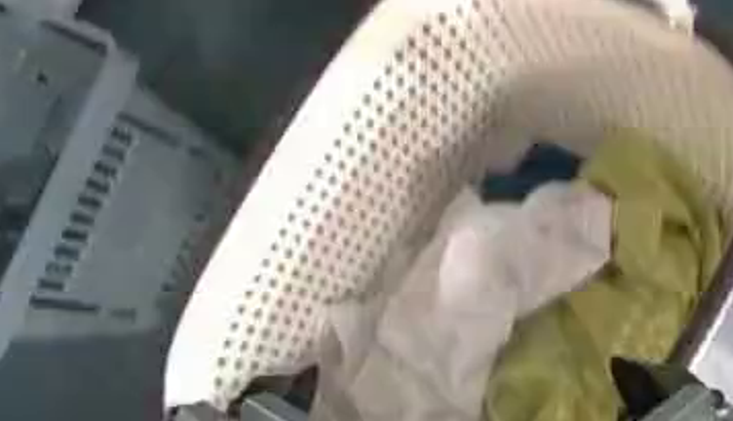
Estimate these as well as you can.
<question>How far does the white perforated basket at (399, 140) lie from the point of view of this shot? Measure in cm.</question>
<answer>51.8</answer>
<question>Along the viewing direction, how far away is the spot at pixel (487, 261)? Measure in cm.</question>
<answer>45.9</answer>
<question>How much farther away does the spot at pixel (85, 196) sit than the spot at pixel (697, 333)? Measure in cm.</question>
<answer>30.1</answer>
